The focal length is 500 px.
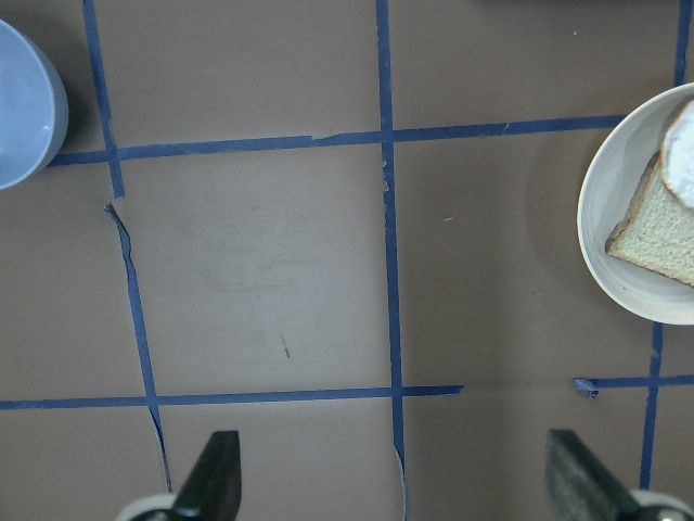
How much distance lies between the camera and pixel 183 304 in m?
0.480

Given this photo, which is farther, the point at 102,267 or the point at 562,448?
the point at 102,267

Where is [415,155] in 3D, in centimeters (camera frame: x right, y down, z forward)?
(5.7, -9.3, 43.7)

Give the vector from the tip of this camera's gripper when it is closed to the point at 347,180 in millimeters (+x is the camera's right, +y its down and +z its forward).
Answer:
(-15, -130, 285)

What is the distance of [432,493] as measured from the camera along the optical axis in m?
0.516

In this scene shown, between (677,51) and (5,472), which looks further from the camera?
(5,472)

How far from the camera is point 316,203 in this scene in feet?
1.482

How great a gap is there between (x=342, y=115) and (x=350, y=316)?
0.182m

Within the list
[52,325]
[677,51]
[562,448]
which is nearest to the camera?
[562,448]

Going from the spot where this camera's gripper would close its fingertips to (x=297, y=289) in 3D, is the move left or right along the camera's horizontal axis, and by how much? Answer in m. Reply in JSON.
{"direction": "left", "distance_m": 0.061}

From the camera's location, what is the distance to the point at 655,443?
1.608ft

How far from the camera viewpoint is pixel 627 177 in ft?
1.403

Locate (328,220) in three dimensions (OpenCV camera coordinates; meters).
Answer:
(-0.020, -0.038, 0.455)

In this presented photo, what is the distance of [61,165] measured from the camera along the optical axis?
0.454 meters

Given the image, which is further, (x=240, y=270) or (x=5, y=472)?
(x=5, y=472)

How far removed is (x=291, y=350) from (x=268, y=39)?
27.9cm

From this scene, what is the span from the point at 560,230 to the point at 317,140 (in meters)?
0.229

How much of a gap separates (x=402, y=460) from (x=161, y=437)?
0.248 m

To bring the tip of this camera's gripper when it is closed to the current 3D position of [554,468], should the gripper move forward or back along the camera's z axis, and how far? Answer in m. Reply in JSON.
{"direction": "back", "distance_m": 0.021}

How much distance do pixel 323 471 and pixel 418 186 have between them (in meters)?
0.303

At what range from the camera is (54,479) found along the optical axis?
1.749 ft

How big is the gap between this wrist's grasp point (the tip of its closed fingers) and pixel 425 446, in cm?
37.1

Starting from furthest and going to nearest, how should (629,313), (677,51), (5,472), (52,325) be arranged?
(5,472)
(52,325)
(629,313)
(677,51)

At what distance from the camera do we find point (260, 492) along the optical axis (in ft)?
1.723

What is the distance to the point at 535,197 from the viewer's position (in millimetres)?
440

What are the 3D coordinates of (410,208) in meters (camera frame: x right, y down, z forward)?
(0.054, -0.048, 0.449)

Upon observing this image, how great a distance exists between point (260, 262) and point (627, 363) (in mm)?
356
